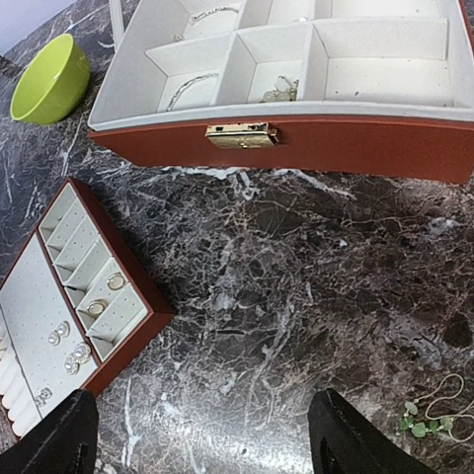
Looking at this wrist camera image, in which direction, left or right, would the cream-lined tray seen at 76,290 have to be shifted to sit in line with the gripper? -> Right.
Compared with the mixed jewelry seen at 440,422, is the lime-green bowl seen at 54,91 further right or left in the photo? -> Left.
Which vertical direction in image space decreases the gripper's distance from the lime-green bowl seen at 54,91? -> Up.
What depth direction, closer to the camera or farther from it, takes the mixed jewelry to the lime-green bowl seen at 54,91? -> Farther.
